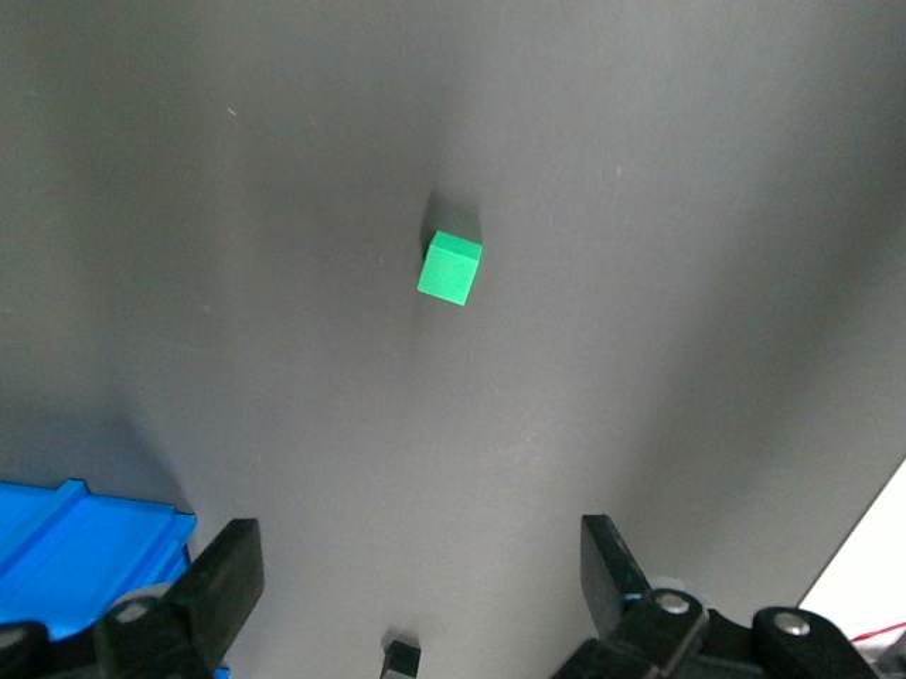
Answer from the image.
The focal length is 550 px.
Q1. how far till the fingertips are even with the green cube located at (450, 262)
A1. 8.7 inches

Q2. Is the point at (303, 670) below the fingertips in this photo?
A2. yes

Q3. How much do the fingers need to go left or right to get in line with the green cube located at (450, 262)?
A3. 0.2 inches to the right

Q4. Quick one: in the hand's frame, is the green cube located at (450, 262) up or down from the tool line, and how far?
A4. 3.9 inches up

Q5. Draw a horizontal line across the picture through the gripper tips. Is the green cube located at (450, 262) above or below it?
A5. above

